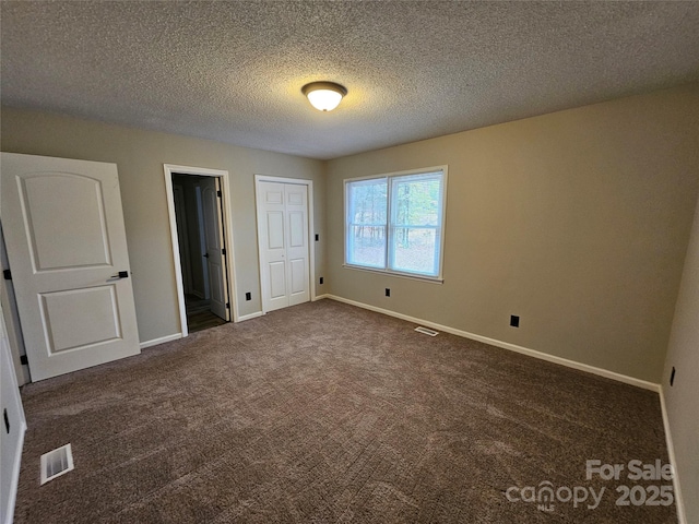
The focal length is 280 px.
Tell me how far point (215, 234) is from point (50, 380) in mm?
2274

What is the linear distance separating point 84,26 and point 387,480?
2.90m

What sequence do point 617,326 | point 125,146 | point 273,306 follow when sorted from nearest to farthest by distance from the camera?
point 617,326 < point 125,146 < point 273,306

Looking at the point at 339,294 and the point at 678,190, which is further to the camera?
the point at 339,294

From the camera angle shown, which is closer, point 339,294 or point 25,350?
point 25,350

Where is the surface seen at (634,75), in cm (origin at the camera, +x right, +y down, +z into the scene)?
(197, -129, 193)

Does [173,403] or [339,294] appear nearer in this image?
[173,403]

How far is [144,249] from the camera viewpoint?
319 centimetres

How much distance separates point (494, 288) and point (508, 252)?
44 centimetres

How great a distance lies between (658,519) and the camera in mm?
1386

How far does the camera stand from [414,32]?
149 cm

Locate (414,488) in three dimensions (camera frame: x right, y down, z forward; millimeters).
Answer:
(356, 1243, 1531)

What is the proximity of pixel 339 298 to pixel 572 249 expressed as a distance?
3418mm

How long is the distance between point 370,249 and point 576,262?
8.39 feet

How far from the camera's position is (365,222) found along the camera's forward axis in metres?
4.45

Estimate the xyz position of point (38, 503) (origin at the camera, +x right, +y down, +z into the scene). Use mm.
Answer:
(-1625, 1265, 1460)

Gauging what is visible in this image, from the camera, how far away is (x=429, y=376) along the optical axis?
104 inches

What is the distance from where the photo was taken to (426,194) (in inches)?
144

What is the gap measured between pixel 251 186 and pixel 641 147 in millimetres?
4157

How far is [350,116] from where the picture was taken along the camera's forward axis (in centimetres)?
273

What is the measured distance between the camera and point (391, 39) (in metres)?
1.55

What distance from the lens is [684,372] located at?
1.75 meters

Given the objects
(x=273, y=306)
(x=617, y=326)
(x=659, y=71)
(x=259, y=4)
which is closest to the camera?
(x=259, y=4)
